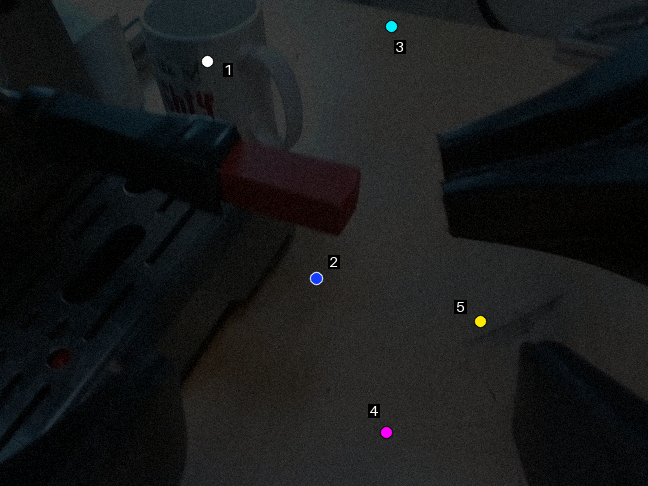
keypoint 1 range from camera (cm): 39
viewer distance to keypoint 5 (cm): 35
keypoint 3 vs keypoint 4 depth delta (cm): 27
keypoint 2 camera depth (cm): 38
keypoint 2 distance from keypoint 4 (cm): 11
